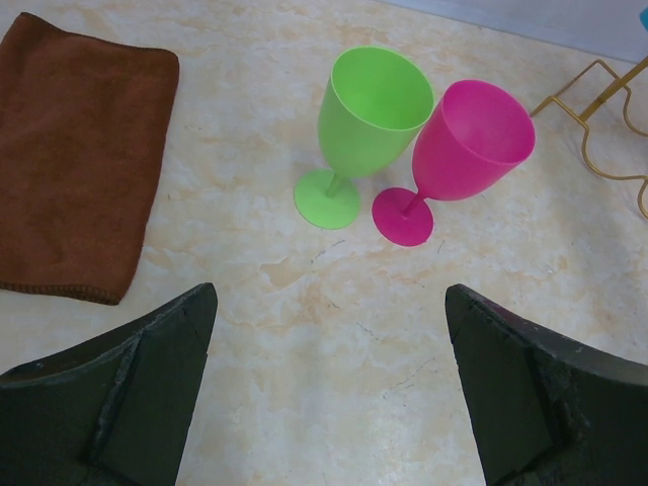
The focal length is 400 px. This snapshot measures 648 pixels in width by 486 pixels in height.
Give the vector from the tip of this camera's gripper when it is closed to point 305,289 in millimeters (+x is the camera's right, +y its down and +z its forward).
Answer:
(-24, 25, 237)

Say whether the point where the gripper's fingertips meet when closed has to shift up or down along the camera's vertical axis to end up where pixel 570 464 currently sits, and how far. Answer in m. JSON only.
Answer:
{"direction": "down", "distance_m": 0.022}

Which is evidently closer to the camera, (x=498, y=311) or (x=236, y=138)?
(x=498, y=311)

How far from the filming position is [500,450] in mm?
102

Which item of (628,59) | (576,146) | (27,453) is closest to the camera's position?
(27,453)

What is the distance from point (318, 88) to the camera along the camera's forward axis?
50.0cm

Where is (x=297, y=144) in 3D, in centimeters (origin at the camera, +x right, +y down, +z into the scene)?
(-3.7, -11.4, 45.6)

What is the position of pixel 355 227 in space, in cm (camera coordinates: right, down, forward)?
(2.9, -1.8, 43.0)

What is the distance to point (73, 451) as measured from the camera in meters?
0.069

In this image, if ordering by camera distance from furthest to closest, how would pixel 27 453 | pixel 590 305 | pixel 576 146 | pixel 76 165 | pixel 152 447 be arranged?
pixel 576 146 → pixel 590 305 → pixel 76 165 → pixel 152 447 → pixel 27 453

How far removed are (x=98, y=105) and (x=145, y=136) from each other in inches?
2.13

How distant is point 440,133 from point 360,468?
0.283 meters

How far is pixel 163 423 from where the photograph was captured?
4.09 inches

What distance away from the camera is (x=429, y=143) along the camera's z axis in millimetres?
318

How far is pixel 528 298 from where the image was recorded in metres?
0.450

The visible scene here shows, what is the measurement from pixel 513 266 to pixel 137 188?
41.6 cm

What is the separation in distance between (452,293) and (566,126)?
0.594 m

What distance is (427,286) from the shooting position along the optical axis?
423mm

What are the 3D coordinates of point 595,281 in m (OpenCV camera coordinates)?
(0.331, 0.048, 0.487)

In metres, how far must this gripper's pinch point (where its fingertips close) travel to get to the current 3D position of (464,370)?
0.053

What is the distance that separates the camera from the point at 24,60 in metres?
0.392

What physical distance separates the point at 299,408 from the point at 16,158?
0.332m

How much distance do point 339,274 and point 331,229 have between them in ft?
0.168

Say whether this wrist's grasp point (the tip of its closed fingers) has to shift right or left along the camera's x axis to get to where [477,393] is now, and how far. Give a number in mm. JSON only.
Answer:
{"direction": "right", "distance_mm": 43}

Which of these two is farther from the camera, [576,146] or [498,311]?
[576,146]

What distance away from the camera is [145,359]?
0.094 meters

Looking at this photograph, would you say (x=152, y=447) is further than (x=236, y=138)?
No
